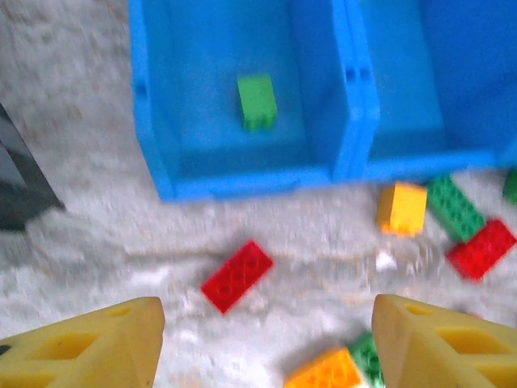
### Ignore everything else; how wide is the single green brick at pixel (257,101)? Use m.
0.03 metres.

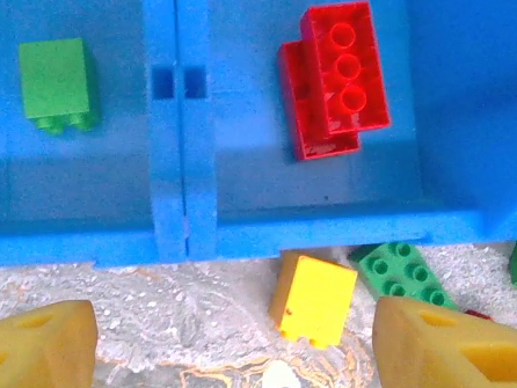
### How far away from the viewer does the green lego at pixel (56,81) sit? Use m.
0.22 metres.

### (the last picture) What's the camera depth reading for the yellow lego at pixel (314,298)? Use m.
0.23 metres.

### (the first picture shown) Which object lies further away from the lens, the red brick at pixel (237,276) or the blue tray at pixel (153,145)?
The red brick.

